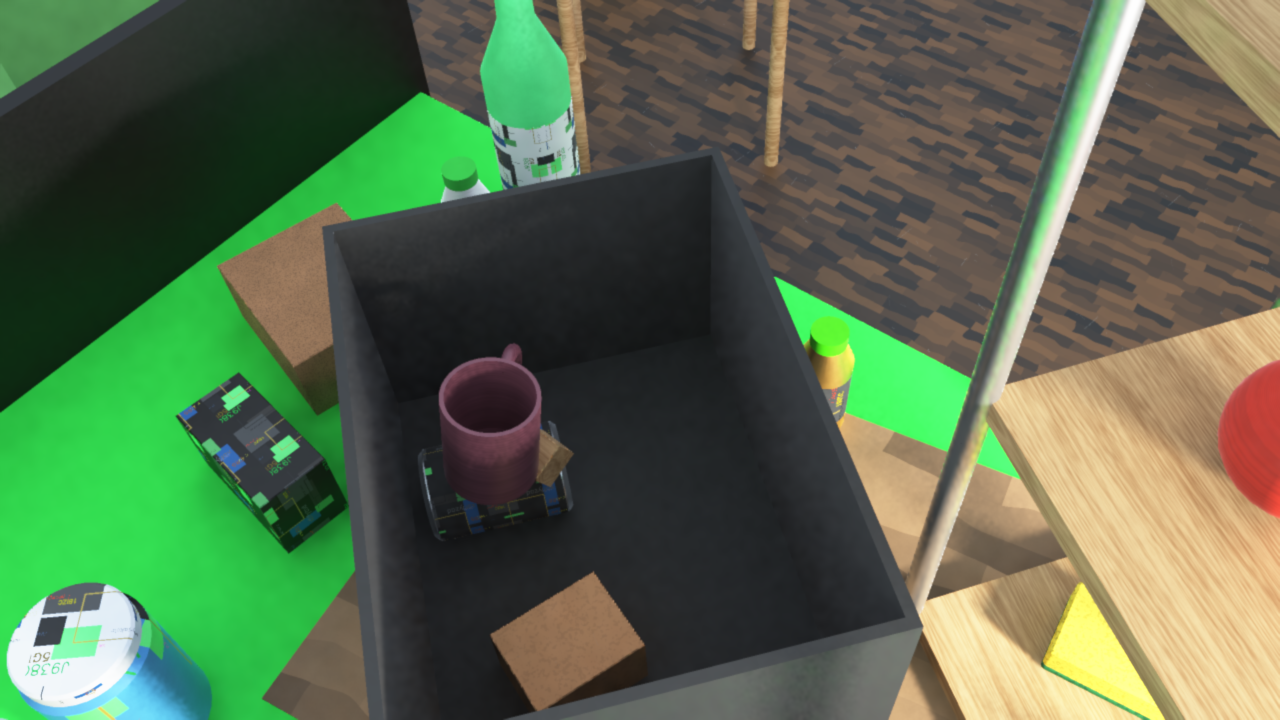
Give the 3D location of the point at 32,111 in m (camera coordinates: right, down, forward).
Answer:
(-0.485, -0.198, 0.890)

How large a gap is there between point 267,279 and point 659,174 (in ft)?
1.24

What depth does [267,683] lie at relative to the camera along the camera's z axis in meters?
0.84

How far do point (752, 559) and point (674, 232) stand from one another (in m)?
0.27

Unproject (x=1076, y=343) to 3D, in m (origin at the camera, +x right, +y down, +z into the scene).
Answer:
(0.766, -0.029, 1.959)

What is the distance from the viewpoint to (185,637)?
2.827 ft

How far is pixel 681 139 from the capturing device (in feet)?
7.63

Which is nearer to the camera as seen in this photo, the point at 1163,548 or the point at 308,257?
the point at 1163,548

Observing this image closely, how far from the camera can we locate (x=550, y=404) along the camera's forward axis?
38.32 inches

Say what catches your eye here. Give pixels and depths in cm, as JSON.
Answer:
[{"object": "mug", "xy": [491, 409], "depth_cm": 80.9}]

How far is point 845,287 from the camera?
2061 mm

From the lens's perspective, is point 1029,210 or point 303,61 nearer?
point 1029,210

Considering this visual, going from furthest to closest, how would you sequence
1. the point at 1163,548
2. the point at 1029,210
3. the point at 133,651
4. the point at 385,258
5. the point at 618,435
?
1. the point at 618,435
2. the point at 385,258
3. the point at 133,651
4. the point at 1163,548
5. the point at 1029,210

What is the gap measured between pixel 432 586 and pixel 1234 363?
0.58m

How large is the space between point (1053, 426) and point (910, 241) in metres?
1.58

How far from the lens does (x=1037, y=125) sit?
2.30 m

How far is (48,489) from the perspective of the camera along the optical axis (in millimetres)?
949

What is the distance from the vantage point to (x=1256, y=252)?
2.07m
